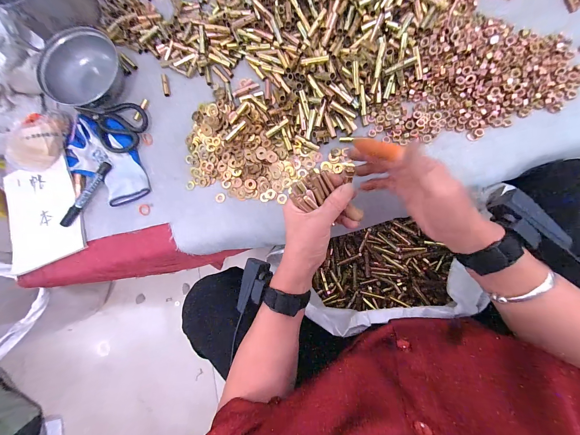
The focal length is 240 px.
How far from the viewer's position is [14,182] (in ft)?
1.482

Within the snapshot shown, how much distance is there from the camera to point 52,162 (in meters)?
0.434

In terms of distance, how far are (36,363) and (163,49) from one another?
106.6cm

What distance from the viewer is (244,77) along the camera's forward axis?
43.1 cm

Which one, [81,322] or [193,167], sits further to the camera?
[81,322]

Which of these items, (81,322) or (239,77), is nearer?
(239,77)

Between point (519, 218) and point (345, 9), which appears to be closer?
point (519, 218)

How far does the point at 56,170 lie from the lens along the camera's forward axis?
1.466 ft

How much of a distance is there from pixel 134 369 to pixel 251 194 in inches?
36.44

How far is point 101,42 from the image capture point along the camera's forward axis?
0.448 m

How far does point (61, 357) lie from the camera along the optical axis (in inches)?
33.71

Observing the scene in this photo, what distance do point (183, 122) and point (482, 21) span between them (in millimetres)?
495

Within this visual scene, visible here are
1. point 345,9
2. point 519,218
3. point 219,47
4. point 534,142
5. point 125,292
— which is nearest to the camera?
point 519,218

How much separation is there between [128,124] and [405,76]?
0.471m

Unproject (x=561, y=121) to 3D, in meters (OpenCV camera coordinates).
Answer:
(0.373, -0.132, 0.336)

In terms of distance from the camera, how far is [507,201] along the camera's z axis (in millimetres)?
260

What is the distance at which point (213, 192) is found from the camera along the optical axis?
0.408 meters

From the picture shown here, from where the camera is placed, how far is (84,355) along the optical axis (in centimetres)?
89.1

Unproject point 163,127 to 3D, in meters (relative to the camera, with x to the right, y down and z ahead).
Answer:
(-0.227, -0.161, 0.439)

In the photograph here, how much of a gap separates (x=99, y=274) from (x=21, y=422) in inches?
29.51

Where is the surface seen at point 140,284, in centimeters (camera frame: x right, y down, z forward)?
(-51.6, 23.0, 84.1)

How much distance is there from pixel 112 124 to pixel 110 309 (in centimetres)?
76.1

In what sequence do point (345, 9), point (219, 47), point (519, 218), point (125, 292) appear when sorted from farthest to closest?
1. point (125, 292)
2. point (219, 47)
3. point (345, 9)
4. point (519, 218)
